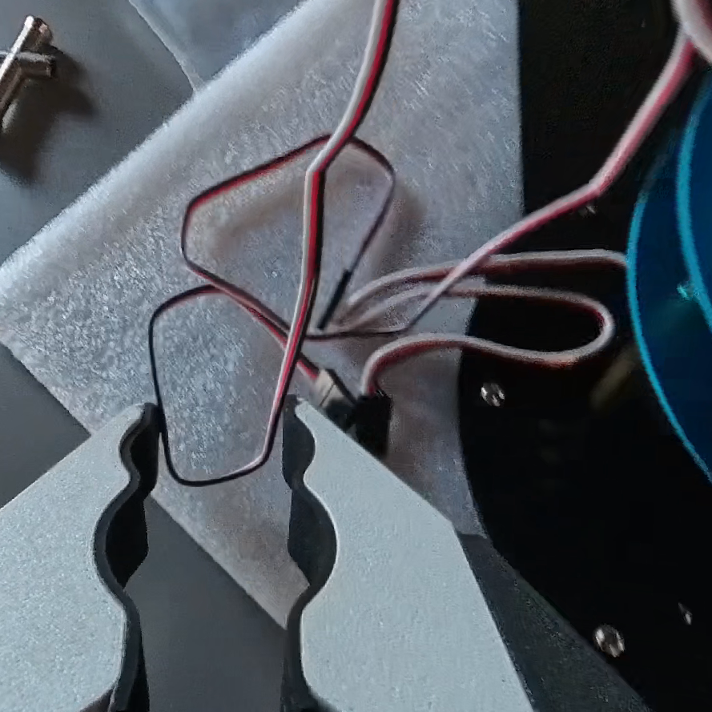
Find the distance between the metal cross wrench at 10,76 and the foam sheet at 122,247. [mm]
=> 77 millimetres.
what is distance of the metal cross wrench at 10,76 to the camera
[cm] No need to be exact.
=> 20 centimetres.
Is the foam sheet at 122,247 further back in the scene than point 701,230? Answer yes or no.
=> Yes.
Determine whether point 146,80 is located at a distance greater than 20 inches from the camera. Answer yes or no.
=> No.
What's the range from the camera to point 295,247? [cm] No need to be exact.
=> 18 centimetres.
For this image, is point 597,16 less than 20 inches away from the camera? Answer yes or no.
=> Yes.
